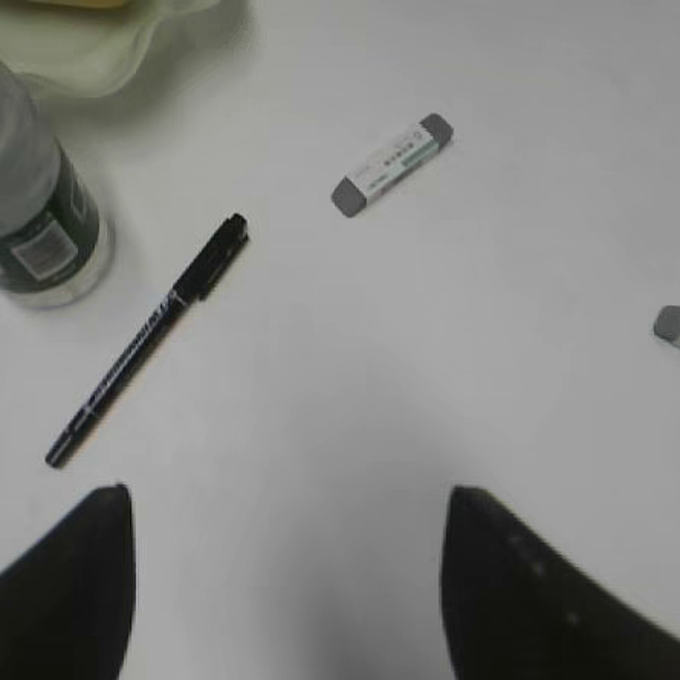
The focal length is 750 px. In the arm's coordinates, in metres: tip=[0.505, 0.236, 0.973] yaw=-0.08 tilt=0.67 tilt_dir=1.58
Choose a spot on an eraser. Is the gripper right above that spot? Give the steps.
Eraser: pixel (416, 145)
Going straight down, the gripper lands at: (309, 556)
Offset right in the image ≈ 0.051 m
Offset up in the image ≈ 0.190 m
Image right, in the arm's axes = (cos(yaw), sin(yaw)) = (cos(-0.08), sin(-0.08)) = (0.997, -0.080)
Image up, in the arm's axes = (-sin(yaw), cos(yaw)) = (0.080, 0.997)
Move = offset right × image right + offset up × image up = 0.051 × (0.997, -0.080) + 0.190 × (0.080, 0.997) = (0.066, 0.185) m
Goal = tip + move = (0.505, 0.236) + (0.066, 0.185) = (0.571, 0.421) m
Distance to move = √(0.066² + 0.185²) = 0.196 m
Lined up (within 0.02 m)? 0.196 ≥ 0.02, so no
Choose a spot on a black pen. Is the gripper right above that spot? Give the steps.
Black pen: pixel (210, 266)
Going straight down, the gripper lands at: (309, 556)
Offset right in the image ≈ -0.047 m
Offset up in the image ≈ 0.130 m
Image right, in the arm's axes = (cos(yaw), sin(yaw)) = (cos(-0.08), sin(-0.08)) = (0.997, -0.080)
Image up, in the arm's axes = (-sin(yaw), cos(yaw)) = (0.080, 0.997)
Move = offset right × image right + offset up × image up = -0.047 × (0.997, -0.080) + 0.130 × (0.080, 0.997) = (-0.036, 0.133) m
Goal = tip + move = (0.505, 0.236) + (-0.036, 0.133) = (0.469, 0.369) m
Distance to move = √((-0.036)² + 0.133²) = 0.138 m
Lined up (within 0.02 m)? 0.138 ≥ 0.02, so no
